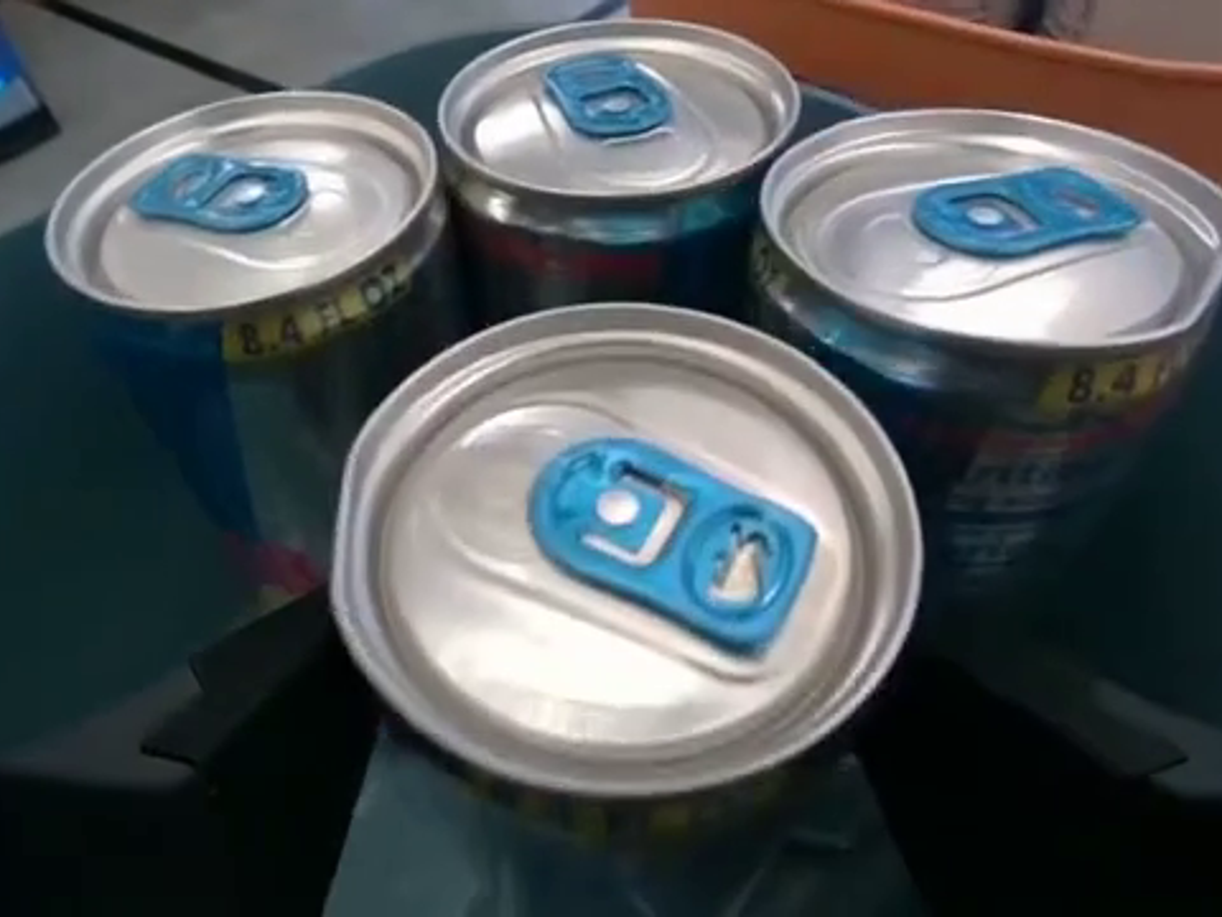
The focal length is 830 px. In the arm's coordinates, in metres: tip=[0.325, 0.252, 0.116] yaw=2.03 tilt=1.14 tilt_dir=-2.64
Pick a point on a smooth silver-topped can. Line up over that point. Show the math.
Smooth silver-topped can: at (617, 123)
Spot straight below the gripper: (614, 610)
Error right in the image ≈ 0.006 m
Error up in the image ≈ 0.055 m
Image right, in the arm's axes = (cos(yaw), sin(yaw)) = (cos(2.03), sin(2.03)) = (-0.443, 0.896)
Image up, in the arm's axes = (-sin(yaw), cos(yaw)) = (-0.896, -0.443)
Move = error right × image right + error up × image up = 0.006 × (-0.443, 0.896) + 0.055 × (-0.896, -0.443) = (-0.052, -0.019) m
New position = tip + move = (0.325, 0.252) + (-0.052, -0.019) = (0.273, 0.233) m
Length of the move = √((-0.052)² + (-0.019)²) = 0.055 m
Lined up before moving (within 0.02 m)? 0.055 ≥ 0.02, so no
